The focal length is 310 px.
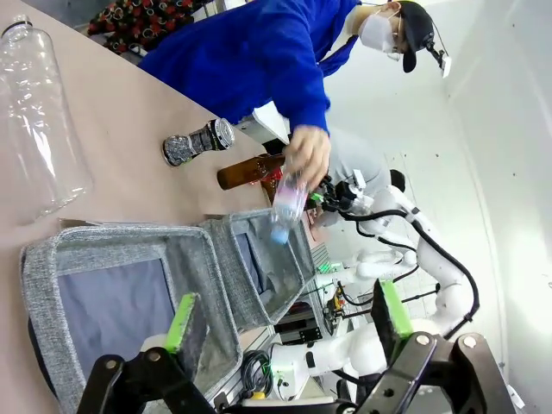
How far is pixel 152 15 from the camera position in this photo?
1.098 m

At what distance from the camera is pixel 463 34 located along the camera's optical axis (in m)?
2.227

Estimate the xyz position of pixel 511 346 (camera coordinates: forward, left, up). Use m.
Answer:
(2.441, -2.504, -1.437)

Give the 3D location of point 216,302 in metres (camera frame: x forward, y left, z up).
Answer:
(0.463, 0.093, -0.140)

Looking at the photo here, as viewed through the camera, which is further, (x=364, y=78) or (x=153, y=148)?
(x=364, y=78)

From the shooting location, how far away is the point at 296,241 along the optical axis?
3.687ft

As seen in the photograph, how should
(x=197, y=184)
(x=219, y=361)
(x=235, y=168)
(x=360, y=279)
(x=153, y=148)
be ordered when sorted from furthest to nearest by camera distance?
(x=360, y=279) → (x=235, y=168) → (x=197, y=184) → (x=153, y=148) → (x=219, y=361)

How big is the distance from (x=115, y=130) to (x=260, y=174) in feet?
1.247

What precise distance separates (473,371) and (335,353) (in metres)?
0.960

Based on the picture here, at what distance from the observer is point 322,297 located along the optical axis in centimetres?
203.2

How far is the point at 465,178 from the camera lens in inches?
112.73

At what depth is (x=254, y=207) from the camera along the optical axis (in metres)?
0.943

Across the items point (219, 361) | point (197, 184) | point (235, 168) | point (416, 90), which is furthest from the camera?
point (416, 90)

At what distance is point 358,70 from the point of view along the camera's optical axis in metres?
2.709

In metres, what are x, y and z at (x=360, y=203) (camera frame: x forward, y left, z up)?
(1.057, -0.292, 0.030)

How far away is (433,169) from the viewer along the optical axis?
118.25 inches

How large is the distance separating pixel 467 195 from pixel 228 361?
319.4cm

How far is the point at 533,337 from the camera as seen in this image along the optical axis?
6.780ft

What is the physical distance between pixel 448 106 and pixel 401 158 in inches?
32.68

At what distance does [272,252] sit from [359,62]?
2.442m

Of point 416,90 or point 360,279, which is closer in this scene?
point 360,279

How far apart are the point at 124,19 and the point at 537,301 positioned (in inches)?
140.07
